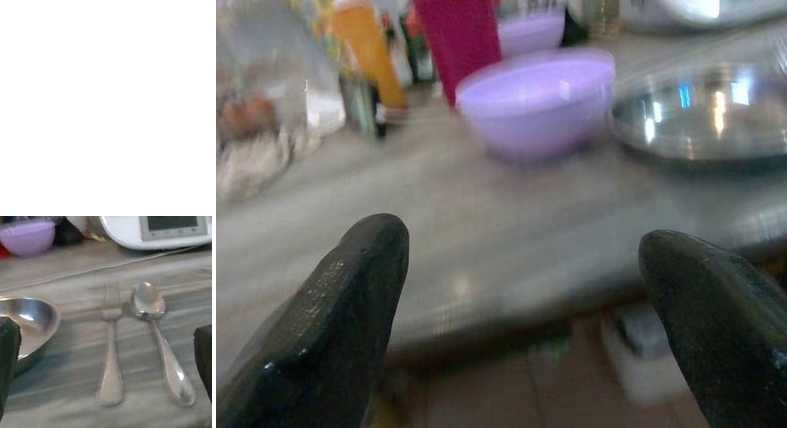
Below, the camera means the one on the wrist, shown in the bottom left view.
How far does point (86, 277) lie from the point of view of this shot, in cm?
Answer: around 47.3 cm
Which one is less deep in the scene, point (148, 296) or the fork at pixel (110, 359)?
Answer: the fork at pixel (110, 359)
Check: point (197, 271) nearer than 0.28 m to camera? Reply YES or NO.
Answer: NO
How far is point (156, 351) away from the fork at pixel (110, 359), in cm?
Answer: around 4.6 cm
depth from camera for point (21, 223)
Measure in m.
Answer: around 0.696 m
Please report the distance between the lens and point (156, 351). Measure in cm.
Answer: around 27.1 cm
